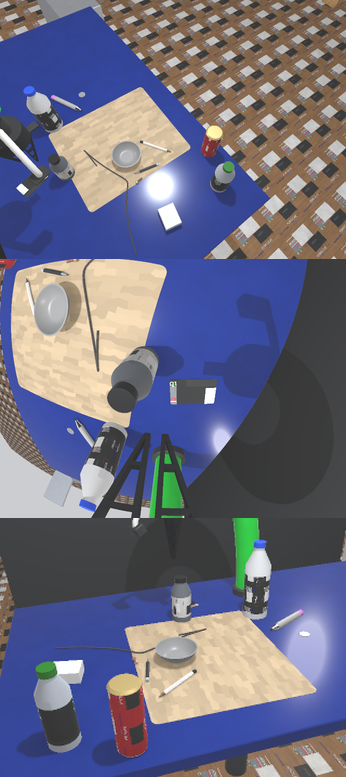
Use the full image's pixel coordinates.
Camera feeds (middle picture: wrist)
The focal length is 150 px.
Q1. Do you think pixel <282, 361> or the bowl at <51, 309> is closer to the camera?
A1. the bowl at <51, 309>

Q2. What's the camera's distance to pixel <185, 368>?
A2. 24.8 centimeters

Q3. Which is nearer to us in this shot, the pen at <55, 273> or the marker at <84, 433>?
A3. the pen

Q4. Based on this photo, what's the distance between the bolt at <72, 260> and the card at <192, 391>?
A4. 33.3 centimeters

Q5. distance camera the bottle at <133, 379>
A5. 14.7 centimeters

Q6. Between the bolt at <72, 260> and pixel <74, 405>, how much farther out is the latter?
A6. 15.6 centimeters

Q7. the camera and pixel <161, 409> less than 53 centimeters apart?
A7. yes

